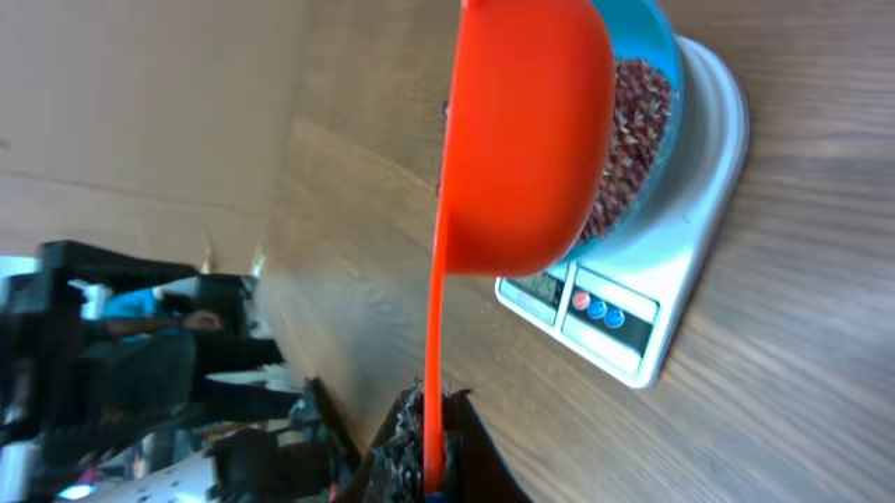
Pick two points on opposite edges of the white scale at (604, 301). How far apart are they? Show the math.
True size ≈ 19.8 cm
Edges: (566, 344), (739, 87)
Size in the image = √((739 − 566)² + (344 − 87)²) = 310 px
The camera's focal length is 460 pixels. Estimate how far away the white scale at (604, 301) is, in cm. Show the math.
Depth = focal length × true size / size in the image = 460 × 19.8 / 310 = 29.4 cm
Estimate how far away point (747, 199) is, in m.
0.266
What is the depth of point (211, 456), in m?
0.502
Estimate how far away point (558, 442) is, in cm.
35.1
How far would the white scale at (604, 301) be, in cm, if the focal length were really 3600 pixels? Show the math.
Depth = focal length × true size / size in the image = 3600 × 19.8 / 310 = 229.9 cm
